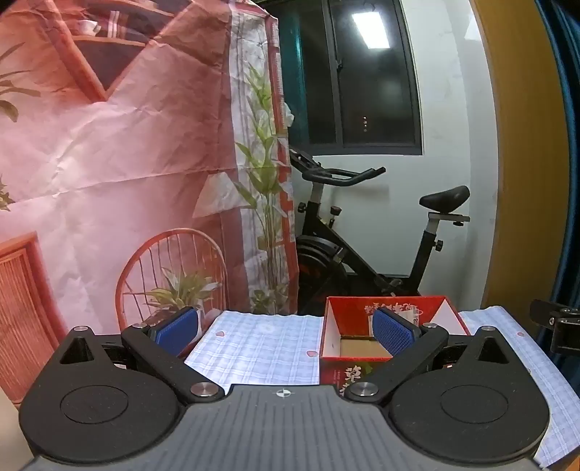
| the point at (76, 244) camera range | 418 mm |
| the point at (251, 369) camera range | 578 mm |
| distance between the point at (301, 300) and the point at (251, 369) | 898 mm |
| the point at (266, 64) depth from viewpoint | 939 mm |
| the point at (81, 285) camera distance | 431 mm |
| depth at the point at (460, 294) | 1298 mm |
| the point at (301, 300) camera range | 1460 mm |
